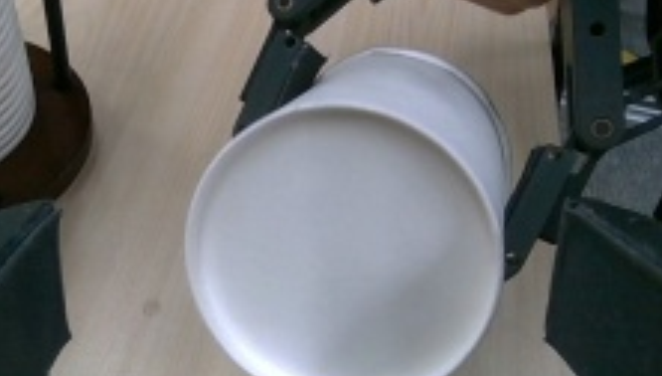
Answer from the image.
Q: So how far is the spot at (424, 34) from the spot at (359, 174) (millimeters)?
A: 254 millimeters
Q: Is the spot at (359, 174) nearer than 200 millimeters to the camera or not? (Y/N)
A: Y
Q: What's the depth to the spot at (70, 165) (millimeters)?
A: 236 millimeters
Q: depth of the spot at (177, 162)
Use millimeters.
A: 261 millimeters
